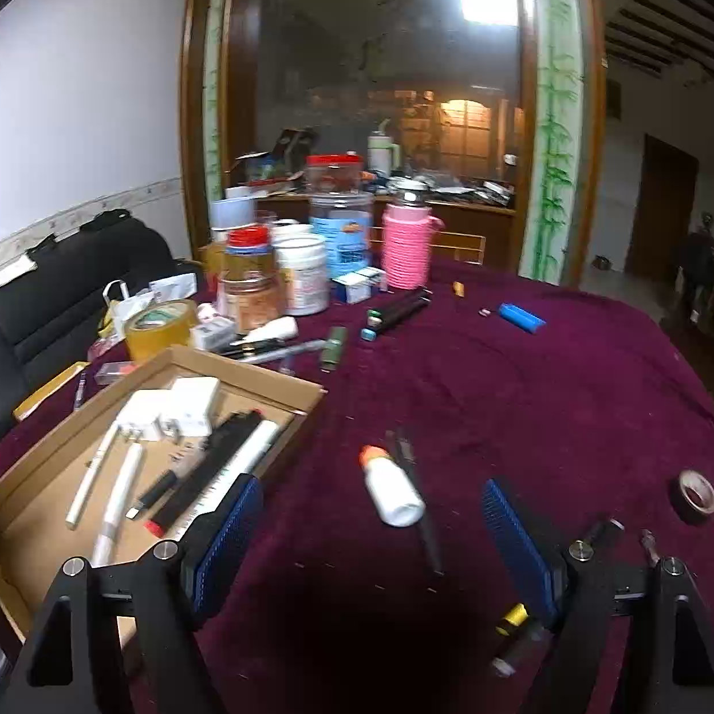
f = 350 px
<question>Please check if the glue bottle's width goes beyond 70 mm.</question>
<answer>No.</answer>
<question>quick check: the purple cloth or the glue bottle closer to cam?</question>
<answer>The purple cloth.</answer>
